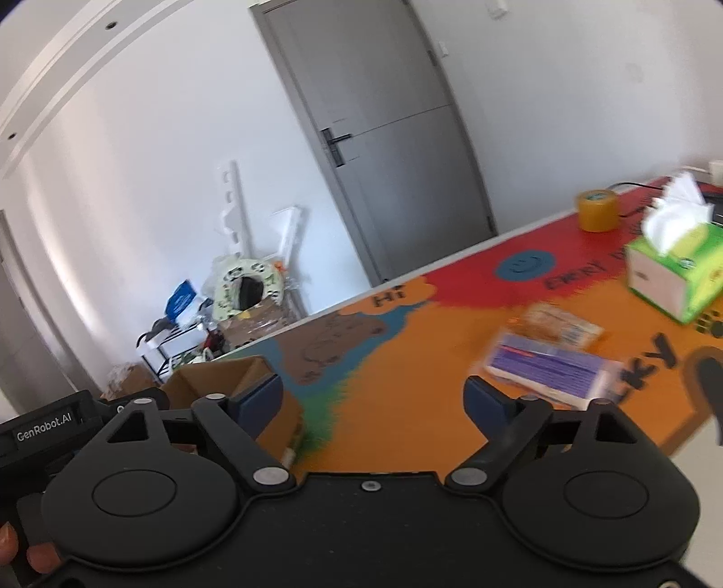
(1) As seen in the photo, which lies farther from the camera: the purple snack packet at x=549, y=373 or the point at x=534, y=168?
Solution: The point at x=534, y=168.
(2) Determine whether the point at x=499, y=36 is positioned at a distance of less than 1 foot from the camera. Yes or no?
Solution: No.
(3) What depth would a depth sensor at the camera report for the point at x=265, y=164 in feet? Spell it out.
Solution: Six feet.
(4) How much distance separates the camera from the point at x=172, y=336 in feet? Spell it out.
Solution: Six feet.
